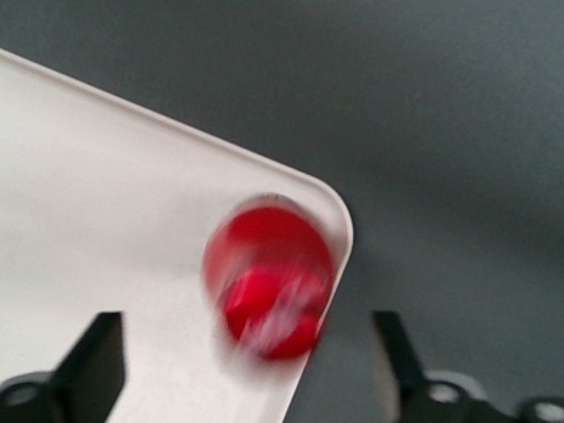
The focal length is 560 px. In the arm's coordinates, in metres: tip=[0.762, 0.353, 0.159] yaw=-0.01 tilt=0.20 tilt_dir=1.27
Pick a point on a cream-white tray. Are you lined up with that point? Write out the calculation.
Cream-white tray: pixel (25, 174)
Spot straight below the gripper: (240, 321)
Error right in the picture ≈ -0.124 m
Error up in the picture ≈ 0.049 m
Picture right, in the arm's axes = (cos(yaw), sin(yaw)) = (cos(-0.01), sin(-0.01)) = (1.000, -0.010)
Picture up, in the arm's axes = (-sin(yaw), cos(yaw)) = (0.010, 1.000)
Move = error right × picture right + error up × picture up = -0.124 × (1.000, -0.010) + 0.049 × (0.010, 1.000) = (-0.124, 0.050) m
Target = tip + move = (0.762, 0.353) + (-0.124, 0.050) = (0.638, 0.403) m
Distance to move = √((-0.124)² + 0.050²) = 0.134 m
Lined up (within 0.02 m)? 0.134 ≥ 0.02, so no
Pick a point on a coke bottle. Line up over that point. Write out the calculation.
Coke bottle: pixel (270, 280)
Spot straight below the gripper: (240, 321)
Error right in the picture ≈ 0.010 m
Error up in the picture ≈ 0.012 m
Picture right, in the arm's axes = (cos(yaw), sin(yaw)) = (cos(-0.01), sin(-0.01)) = (1.000, -0.010)
Picture up, in the arm's axes = (-sin(yaw), cos(yaw)) = (0.010, 1.000)
Move = error right × picture right + error up × picture up = 0.010 × (1.000, -0.010) + 0.012 × (0.010, 1.000) = (0.010, 0.012) m
Target = tip + move = (0.762, 0.353) + (0.010, 0.012) = (0.772, 0.365) m
Distance to move = √(0.010² + 0.012²) = 0.016 m
Lined up before moving (within 0.02 m)? 0.016 < 0.02, so yes
